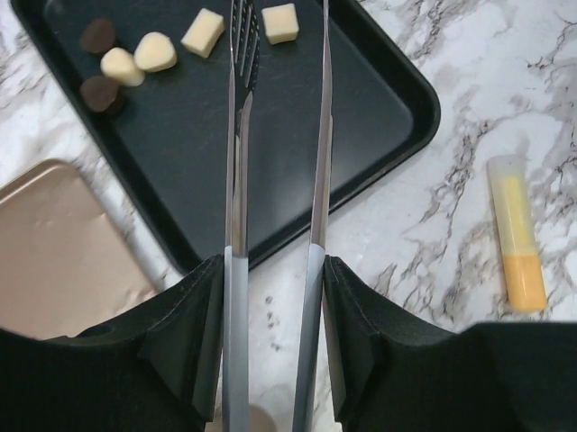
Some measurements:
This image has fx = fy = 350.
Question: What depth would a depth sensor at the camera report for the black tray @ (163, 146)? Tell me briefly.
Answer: 30.2 centimeters or so.

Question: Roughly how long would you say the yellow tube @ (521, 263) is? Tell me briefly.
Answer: Probably 11.8 centimeters.

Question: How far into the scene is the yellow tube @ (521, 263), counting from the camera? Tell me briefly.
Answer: 25.3 centimeters.

